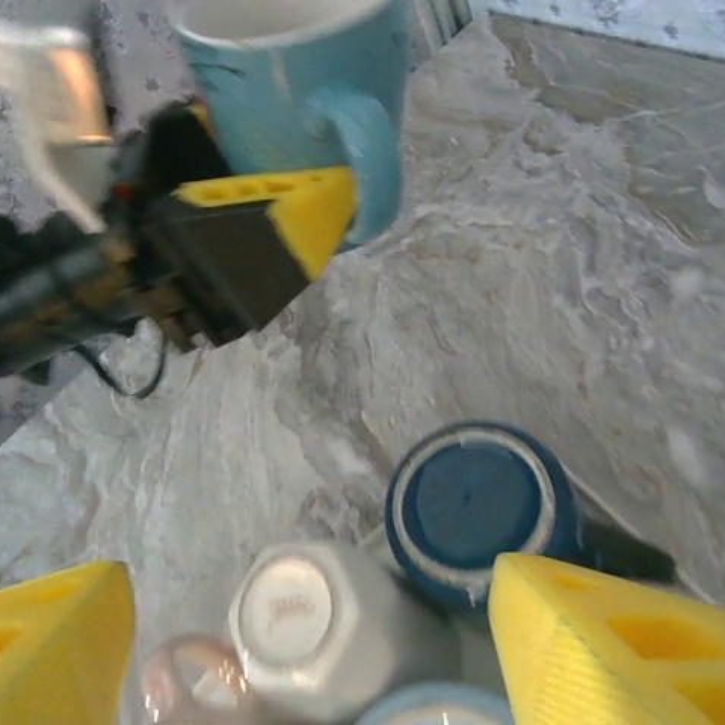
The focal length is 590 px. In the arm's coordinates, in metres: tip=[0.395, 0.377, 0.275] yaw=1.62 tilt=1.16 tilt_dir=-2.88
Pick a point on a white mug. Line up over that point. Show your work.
White mug: pixel (311, 606)
Going straight down, the gripper lands: below the image
Gap right in the image: about -0.068 m
Gap up in the image: about 0.040 m
Image right, in the arm's axes = (cos(yaw), sin(yaw)) = (cos(1.62), sin(1.62)) = (-0.049, 0.999)
Image up, in the arm's axes = (-sin(yaw), cos(yaw)) = (-0.999, -0.049)
Move = gap right * image right + gap up * image up = -0.068 * (-0.049, 0.999) + 0.040 * (-0.999, -0.049) = (-0.037, -0.070) m
Target = tip + move = (0.395, 0.377) + (-0.037, -0.070) = (0.358, 0.307) m
Length of the move = sqrt((-0.037)^2 + (-0.070)^2) = 0.079 m
Lined up already (within 0.02 m)? 0.079 >= 0.02, so no
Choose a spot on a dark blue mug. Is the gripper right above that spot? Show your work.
Dark blue mug: pixel (478, 506)
Going straight down, the gripper lands: below the image
Gap right in the image: about 0.002 m
Gap up in the image: about 0.078 m
Image right, in the arm's axes = (cos(yaw), sin(yaw)) = (cos(1.62), sin(1.62)) = (-0.049, 0.999)
Image up, in the arm's axes = (-sin(yaw), cos(yaw)) = (-0.999, -0.049)
Move = gap right * image right + gap up * image up = 0.002 * (-0.049, 0.999) + 0.078 * (-0.999, -0.049) = (-0.078, -0.002) m
Target = tip + move = (0.395, 0.377) + (-0.078, -0.002) = (0.317, 0.375) m
Length of the move = sqrt((-0.078)^2 + (-0.002)^2) = 0.078 m
Lined up (within 0.02 m)? 0.078 >= 0.02, so no
